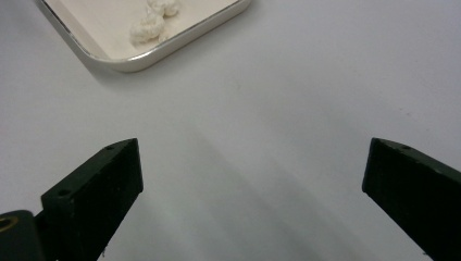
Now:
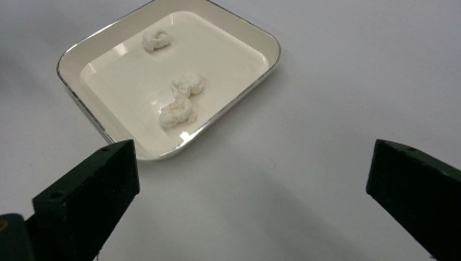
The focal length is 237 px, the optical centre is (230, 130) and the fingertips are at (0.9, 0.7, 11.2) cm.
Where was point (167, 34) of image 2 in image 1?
out of view
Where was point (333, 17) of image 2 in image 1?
out of view
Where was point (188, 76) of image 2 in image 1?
out of view
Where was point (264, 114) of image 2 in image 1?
[236, 42]
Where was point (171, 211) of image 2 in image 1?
[132, 117]
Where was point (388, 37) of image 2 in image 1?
out of view
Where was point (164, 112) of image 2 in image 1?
[135, 25]
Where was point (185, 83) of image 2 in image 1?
[159, 1]
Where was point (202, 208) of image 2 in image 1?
[163, 116]
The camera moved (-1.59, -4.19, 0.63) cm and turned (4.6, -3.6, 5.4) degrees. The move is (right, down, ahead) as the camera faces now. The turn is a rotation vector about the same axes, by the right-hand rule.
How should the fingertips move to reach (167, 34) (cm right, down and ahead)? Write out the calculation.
In image 1: out of view, so can't triangulate
Depth ≈ 22.0 cm
Right of the camera = (x - centre x) × depth / focal length = (167 - 230) × 22.0 / 237 = -5.8 cm
Down from the camera = (y - centre y) × depth / focal length = (34 - 130) × 22.0 / 237 = -8.9 cm
From the fingertips = (right, down, depth) - fingertips = (-5.8, -8.9, 22.0) - (0.9, 0.7, 11.2) = (-6.7, -9.6, 10.8) cm
Between the fingers? no
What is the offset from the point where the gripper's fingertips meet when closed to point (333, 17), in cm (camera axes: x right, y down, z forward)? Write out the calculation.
In image 1: out of view, so can't triangulate
Depth ≈ 23.6 cm
Right of the camera ≈ 10.4 cm
Down from the camera ≈ -11.3 cm
From the fingertips = (right, down, depth) - fingertips = (10.4, -11.3, 23.6) - (0.9, 0.7, 11.2) = (9.5, -12.0, 12.4) cm
Between the fingers? no
